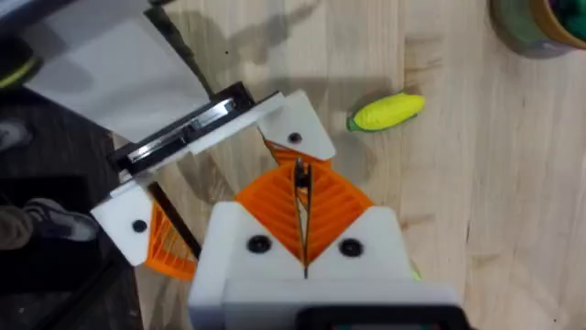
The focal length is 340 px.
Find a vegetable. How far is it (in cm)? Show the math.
Pixel: (386, 112)
Opposite edges: (348, 129), (423, 96)
Size in the image = √((423 - 348)² + (129 - 96)²) = 82 px
Actual size ≈ 9.4 cm
Depth = focal length · actual size / size in the image = 340 · 9.4 / 82 = 39.0 cm
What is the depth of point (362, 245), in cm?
14.2
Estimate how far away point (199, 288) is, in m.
0.119
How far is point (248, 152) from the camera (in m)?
0.419
